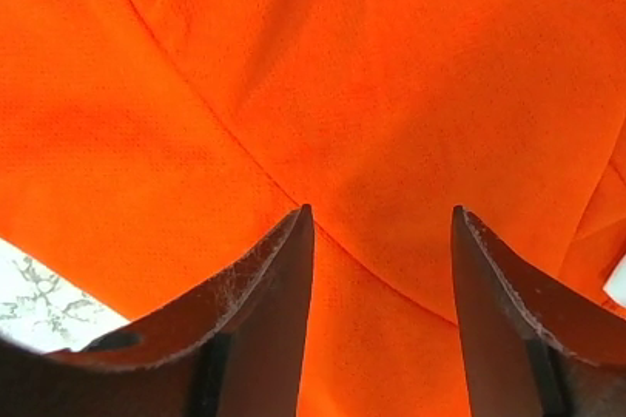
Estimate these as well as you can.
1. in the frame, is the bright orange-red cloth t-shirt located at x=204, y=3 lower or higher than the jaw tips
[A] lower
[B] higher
[B]
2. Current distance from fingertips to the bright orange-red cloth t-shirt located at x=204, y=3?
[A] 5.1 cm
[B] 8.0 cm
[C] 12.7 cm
[B]
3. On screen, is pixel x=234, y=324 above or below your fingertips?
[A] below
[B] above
[A]
